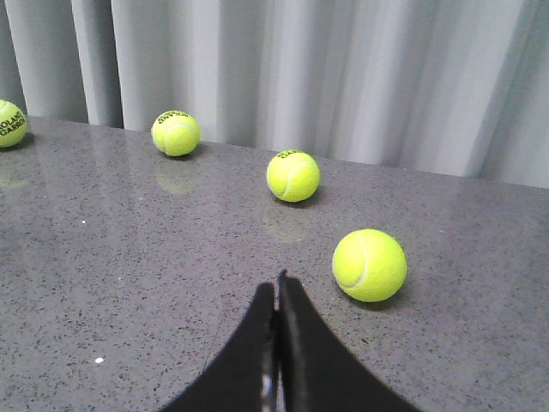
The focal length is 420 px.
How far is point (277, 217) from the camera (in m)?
0.51
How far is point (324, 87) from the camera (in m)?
0.64
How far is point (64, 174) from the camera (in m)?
0.57
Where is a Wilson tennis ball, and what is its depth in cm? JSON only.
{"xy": [174, 130], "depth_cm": 59.9}
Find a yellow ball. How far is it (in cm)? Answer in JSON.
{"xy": [369, 262], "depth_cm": 36.9}
